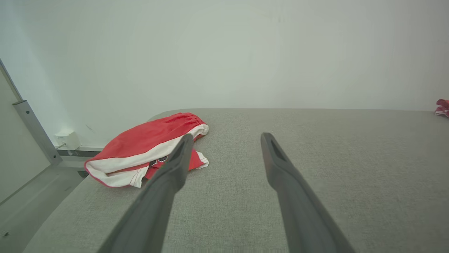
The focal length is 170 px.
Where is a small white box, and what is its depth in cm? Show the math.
Pixel: (66, 137)
Edge pixels: (63, 130), (72, 150)
Apparent size = √((72 − 63)² + (150 − 130)²) = 22 px
True size ≈ 10.5 cm
Depth = focal length × true size ÷ apparent size = 170 × 10.5 ÷ 22 = 81.1 cm
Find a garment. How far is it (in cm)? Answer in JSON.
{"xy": [131, 157], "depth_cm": 27.2}
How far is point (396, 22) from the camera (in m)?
0.51
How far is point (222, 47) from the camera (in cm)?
59.2
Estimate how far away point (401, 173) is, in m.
0.25
